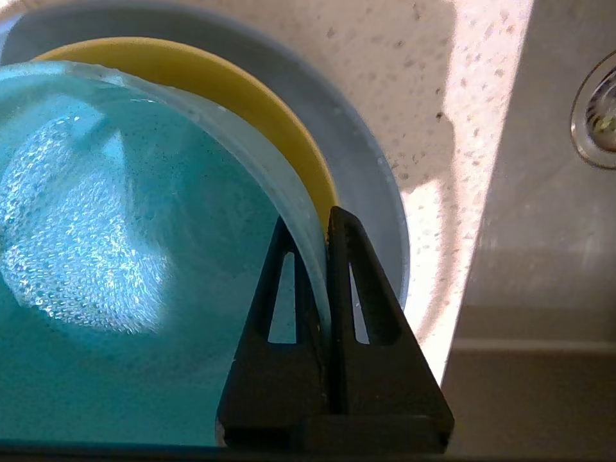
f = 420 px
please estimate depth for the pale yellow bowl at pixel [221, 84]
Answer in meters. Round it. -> Roughly 0.14 m from the viewpoint.
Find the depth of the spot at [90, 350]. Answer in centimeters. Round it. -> It's 17 cm away.
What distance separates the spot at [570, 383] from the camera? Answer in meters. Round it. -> About 0.46 m.
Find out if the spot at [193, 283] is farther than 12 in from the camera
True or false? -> false
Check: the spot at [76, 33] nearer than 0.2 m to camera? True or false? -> true
